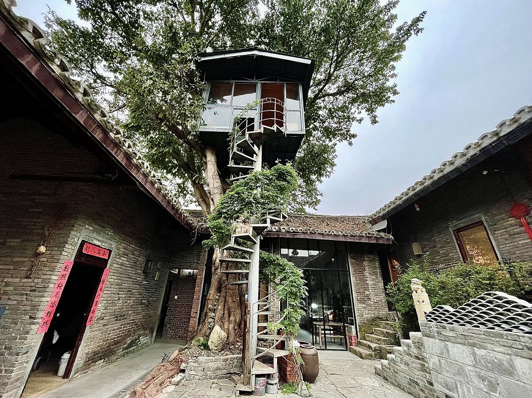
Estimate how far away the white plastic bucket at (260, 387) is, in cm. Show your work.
Endpoints: (261, 376), (259, 396)
Physical size ~ 28.5 cm
Size in the image = sqrt((261 - 259)**2 + (396 - 376)**2) = 20 px
Focal length ~ 220 px
Depth = focal length * physical size / size in the image = 220 * 28.5 / 20 = 313.5 cm
